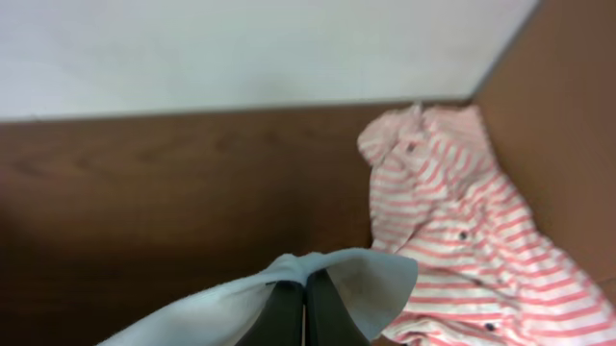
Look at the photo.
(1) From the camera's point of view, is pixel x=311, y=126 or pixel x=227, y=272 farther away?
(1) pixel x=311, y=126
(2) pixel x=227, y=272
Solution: 1
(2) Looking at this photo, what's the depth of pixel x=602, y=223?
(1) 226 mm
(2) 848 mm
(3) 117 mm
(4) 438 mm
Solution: 4
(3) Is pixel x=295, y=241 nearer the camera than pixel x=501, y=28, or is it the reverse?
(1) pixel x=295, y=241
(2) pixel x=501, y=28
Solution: 1
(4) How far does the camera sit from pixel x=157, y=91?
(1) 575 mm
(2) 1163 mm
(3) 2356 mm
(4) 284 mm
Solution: 1
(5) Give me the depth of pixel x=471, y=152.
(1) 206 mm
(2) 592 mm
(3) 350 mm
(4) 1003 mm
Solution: 2
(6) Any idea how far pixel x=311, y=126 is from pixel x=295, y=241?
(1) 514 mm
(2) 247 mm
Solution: 2
